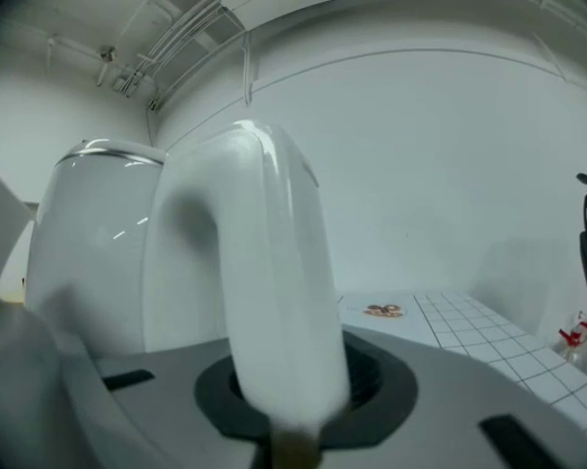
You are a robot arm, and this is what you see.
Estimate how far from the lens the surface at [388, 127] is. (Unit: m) 0.64 metres.
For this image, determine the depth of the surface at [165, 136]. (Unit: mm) 1580 millimetres.
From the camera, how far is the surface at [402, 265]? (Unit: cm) 61 centimetres.
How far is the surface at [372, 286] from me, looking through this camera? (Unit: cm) 66 centimetres.
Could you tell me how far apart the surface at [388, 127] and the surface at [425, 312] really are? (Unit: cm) 78 centimetres.
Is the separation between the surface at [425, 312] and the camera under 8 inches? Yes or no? No.
